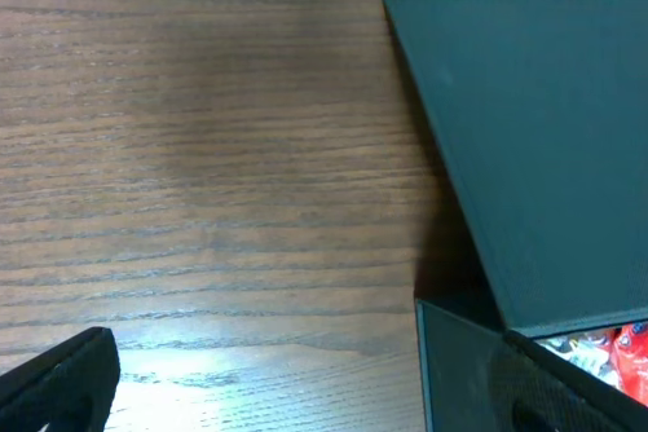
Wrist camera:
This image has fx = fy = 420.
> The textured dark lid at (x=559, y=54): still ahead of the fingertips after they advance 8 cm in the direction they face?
Yes
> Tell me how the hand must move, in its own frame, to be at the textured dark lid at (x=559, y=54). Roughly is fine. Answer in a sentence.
The TCP reaches the textured dark lid at (x=559, y=54) after a tool-frame translation of 14 cm to the right, 5 cm up and 16 cm forward.
